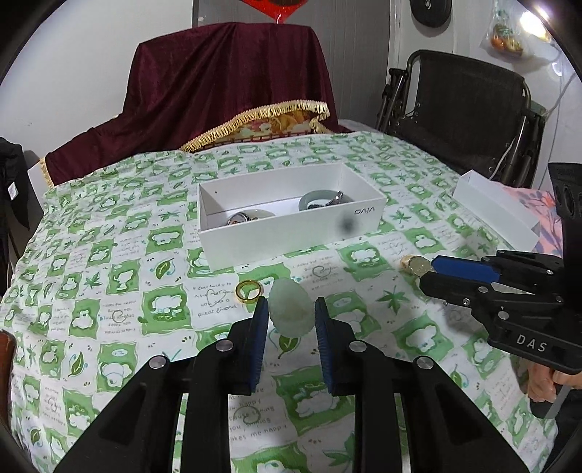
The 3D distance between the surface at (441, 187) and the green-and-white checked cloth at (109, 255) comes to 52.9 centimeters.
The photo places the white open box at (291, 233) at a depth of 20.0 centimeters.
Between the surface at (445, 128) and the green-and-white checked cloth at (109, 255), the one closer to the camera is the green-and-white checked cloth at (109, 255).
The camera depth at the pale green jade pendant at (291, 307) is 12.6 centimeters.
With the surface at (155, 336) set to zero depth, the surface at (471, 238) sits at 9.8 centimeters.
